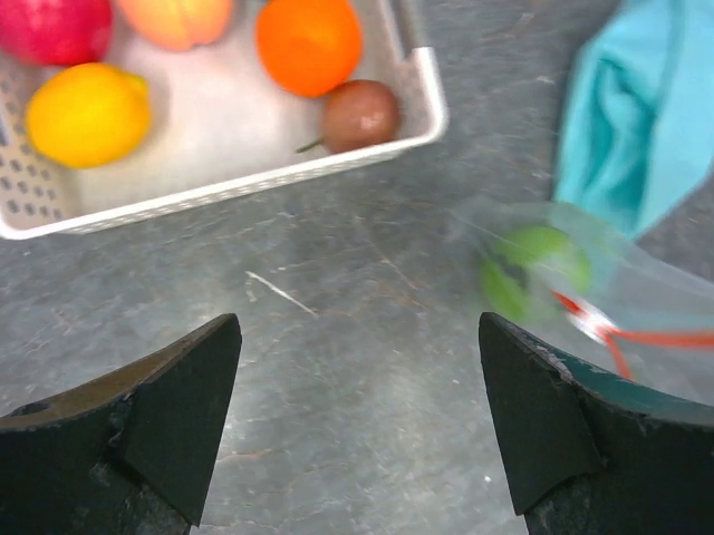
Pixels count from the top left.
Q1. Which edge of the yellow fruit seen at (90,114), left or right as the camera sees it, should a person grab to hold it at the end nearest the gripper?
A1. Right

Q2. Of the two sideways gaps around the pink fruit seen at (42,32), is the gap to the left border the larger one?
A2. No

Q3. The yellow fruit seen at (90,114) gets reached by a sideways scan starting at the image centre if the scan goes which way, left or right?
A3. Left

